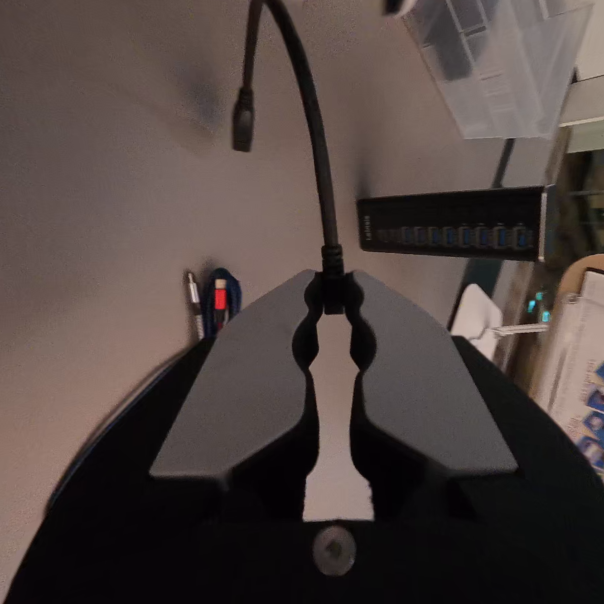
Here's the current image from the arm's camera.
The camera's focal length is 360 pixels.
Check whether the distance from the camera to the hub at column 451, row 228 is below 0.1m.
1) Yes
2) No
2

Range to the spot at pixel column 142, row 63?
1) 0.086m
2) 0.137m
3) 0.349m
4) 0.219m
4

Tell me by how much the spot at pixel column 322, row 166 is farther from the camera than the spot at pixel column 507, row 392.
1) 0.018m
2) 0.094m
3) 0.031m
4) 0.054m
4

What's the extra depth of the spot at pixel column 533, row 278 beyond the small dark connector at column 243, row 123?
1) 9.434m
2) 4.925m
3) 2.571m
3

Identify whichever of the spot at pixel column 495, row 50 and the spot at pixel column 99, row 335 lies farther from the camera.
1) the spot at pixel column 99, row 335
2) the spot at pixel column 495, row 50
2

